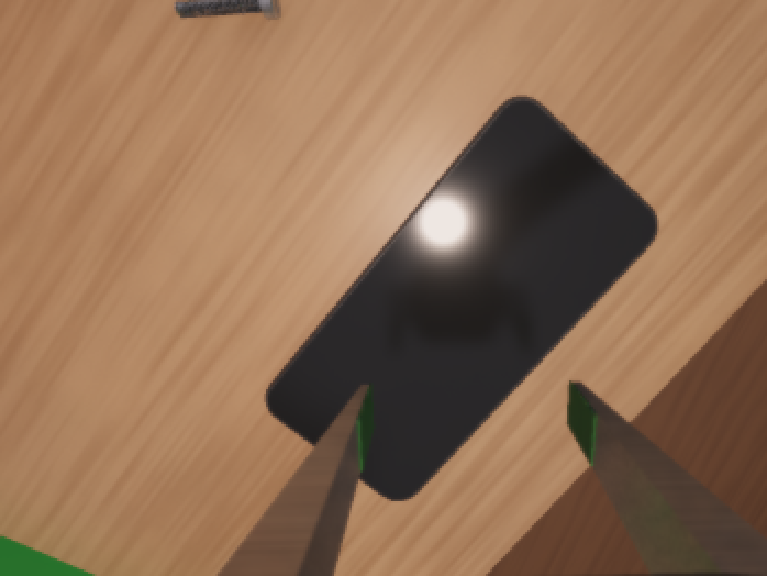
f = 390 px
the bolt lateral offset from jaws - left: 7.9 centimeters
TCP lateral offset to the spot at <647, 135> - right: 6.9 centimeters
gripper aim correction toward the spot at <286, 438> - left: 7.6 centimeters, down: 3.8 centimeters
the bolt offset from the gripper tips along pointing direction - 3.7 centimeters
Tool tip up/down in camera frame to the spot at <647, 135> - up
